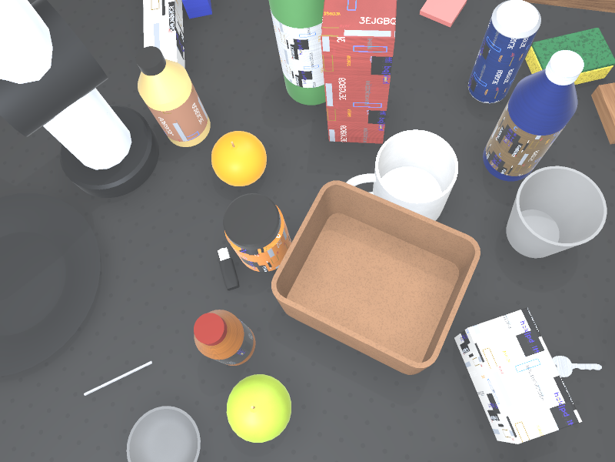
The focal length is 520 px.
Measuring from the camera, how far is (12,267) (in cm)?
66.0

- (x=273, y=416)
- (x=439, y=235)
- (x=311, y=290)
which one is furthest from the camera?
(x=311, y=290)

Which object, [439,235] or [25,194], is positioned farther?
[25,194]

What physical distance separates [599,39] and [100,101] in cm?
62.7

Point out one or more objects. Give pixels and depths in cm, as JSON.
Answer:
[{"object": "bottle", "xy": [224, 337], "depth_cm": 50.5}, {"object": "mug", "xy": [413, 172], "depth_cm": 66.0}, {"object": "bin", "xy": [376, 276], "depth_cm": 61.9}, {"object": "cup", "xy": [555, 212], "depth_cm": 61.5}]

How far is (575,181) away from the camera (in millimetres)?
563

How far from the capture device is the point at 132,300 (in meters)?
0.637

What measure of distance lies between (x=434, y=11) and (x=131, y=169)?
1.555 feet

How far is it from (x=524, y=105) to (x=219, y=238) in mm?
382

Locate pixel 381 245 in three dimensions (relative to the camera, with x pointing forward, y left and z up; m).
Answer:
(0.632, -0.091, -0.017)

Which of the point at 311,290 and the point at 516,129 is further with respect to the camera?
the point at 311,290

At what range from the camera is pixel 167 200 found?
2.227 feet

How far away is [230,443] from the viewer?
0.573 meters

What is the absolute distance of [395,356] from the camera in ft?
1.657

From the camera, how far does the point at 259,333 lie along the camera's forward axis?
0.611 metres

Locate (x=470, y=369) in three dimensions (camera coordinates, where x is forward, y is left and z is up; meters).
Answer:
(0.568, -0.178, -0.152)

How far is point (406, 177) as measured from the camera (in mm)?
658

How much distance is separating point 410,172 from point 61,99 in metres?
0.408
